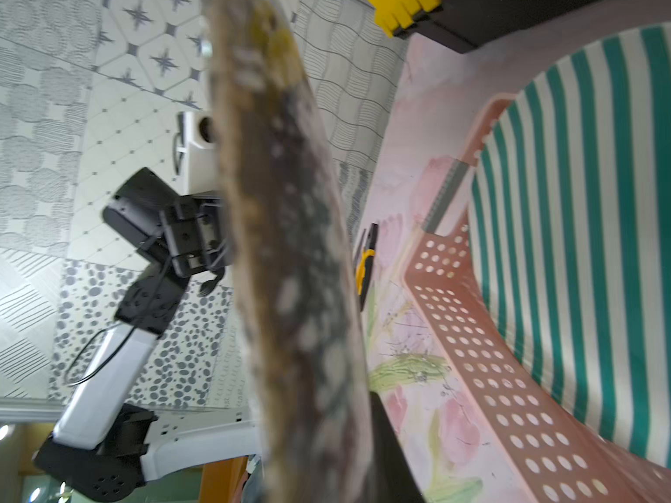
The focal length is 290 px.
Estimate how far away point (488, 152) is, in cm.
28.7
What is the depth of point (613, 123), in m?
0.180
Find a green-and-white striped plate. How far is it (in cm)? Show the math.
Pixel: (613, 211)
Edges: (613, 36), (613, 441)
Span in pixels = 441 - 36 = 405 px
Physical span ≈ 24.9 cm
Distance from the camera = focal length * physical span / span in pixels = 290 * 24.9 / 405 = 17.8 cm
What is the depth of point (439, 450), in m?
0.362
